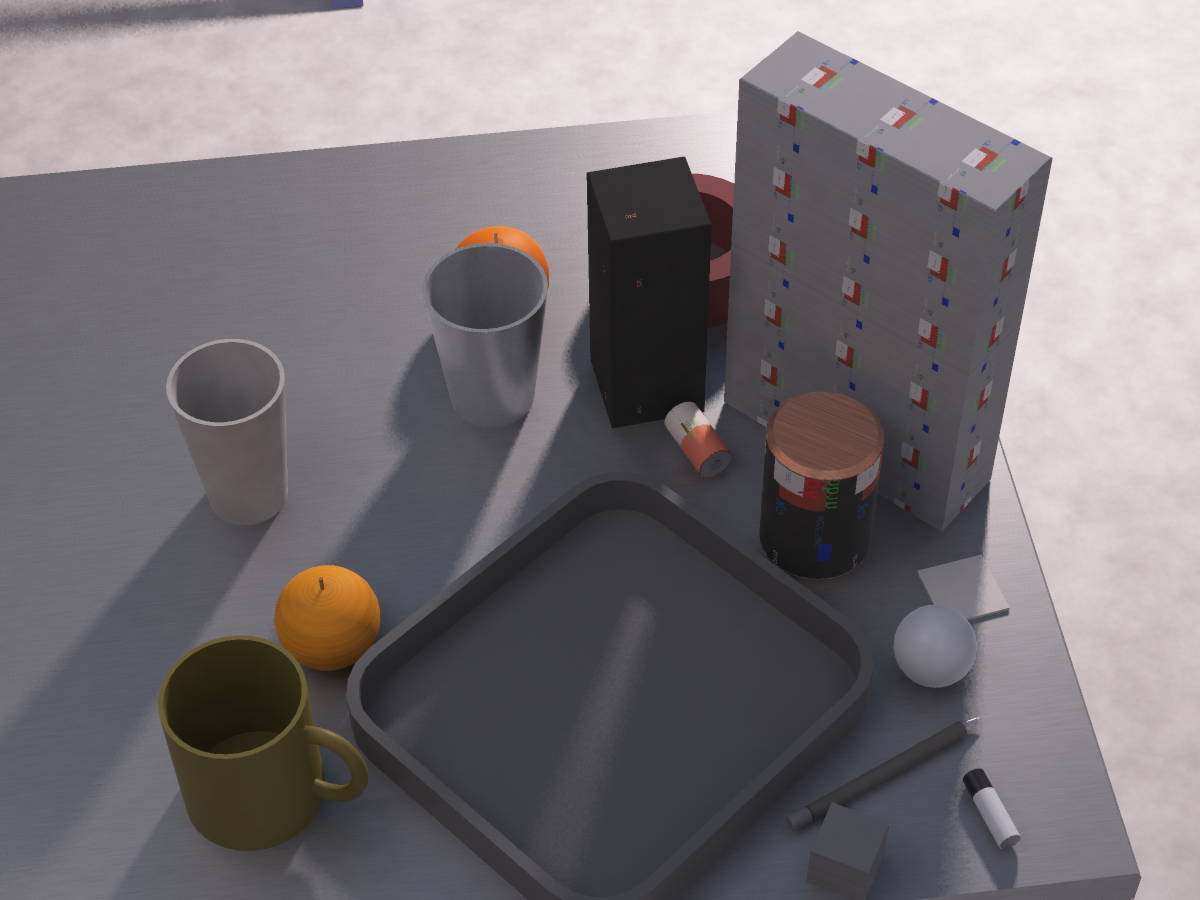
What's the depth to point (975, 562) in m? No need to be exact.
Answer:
1.5 meters
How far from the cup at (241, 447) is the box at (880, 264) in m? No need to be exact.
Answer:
0.4 meters
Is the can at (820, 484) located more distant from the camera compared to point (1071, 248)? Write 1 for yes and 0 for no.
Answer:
0
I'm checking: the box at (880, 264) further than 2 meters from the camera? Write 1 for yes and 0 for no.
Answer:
0
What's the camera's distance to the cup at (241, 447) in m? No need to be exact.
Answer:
1.4 meters
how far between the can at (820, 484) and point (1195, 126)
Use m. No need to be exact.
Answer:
1.8 meters
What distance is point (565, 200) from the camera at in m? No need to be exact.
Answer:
1.7 meters
